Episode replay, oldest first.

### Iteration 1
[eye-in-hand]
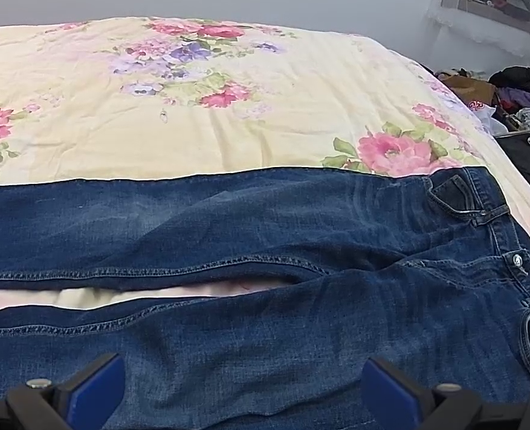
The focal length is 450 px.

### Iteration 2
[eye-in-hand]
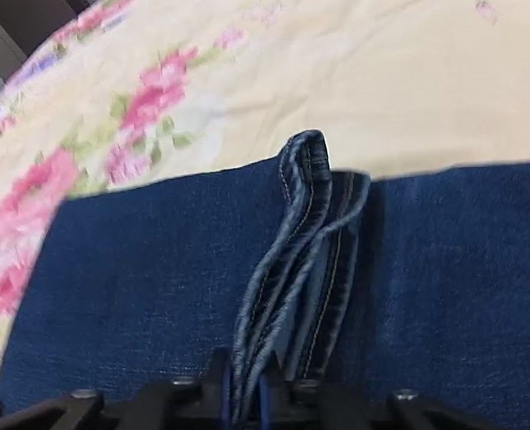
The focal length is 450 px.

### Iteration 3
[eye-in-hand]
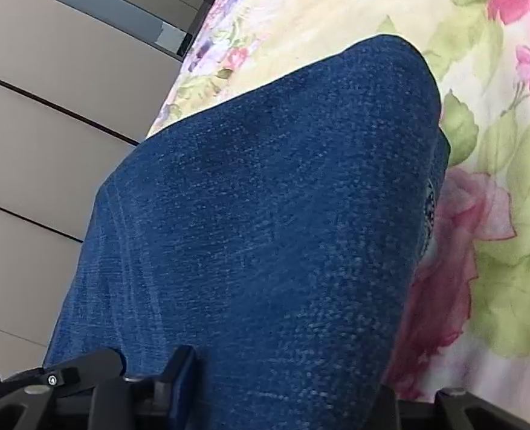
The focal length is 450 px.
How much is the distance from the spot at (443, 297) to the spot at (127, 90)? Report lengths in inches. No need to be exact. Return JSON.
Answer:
{"result_in": 73}
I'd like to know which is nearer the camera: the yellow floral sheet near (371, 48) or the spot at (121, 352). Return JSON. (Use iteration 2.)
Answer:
{"result": "spot at (121, 352)"}
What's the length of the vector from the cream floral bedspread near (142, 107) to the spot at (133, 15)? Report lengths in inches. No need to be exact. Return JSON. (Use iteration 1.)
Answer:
{"result_in": 65}
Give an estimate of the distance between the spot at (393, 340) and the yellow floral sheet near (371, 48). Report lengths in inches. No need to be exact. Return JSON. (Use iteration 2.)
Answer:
{"result_in": 9}
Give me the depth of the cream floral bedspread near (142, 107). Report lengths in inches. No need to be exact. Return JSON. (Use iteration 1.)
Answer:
{"result_in": 30}
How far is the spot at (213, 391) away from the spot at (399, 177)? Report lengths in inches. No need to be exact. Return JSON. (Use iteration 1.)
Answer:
{"result_in": 19}
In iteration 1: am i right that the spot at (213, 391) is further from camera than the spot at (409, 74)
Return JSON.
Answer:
{"result": false}
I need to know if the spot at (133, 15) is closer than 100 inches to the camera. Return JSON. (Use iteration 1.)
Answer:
{"result": true}
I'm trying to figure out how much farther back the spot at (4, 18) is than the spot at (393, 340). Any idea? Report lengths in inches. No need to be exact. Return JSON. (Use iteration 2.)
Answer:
{"result_in": 91}
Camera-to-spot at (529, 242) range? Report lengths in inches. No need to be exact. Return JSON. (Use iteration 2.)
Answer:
{"result_in": 7}
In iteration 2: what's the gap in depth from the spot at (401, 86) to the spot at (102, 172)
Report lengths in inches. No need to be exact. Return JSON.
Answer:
{"result_in": 4}
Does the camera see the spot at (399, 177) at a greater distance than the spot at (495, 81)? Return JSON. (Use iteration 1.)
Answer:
{"result": false}
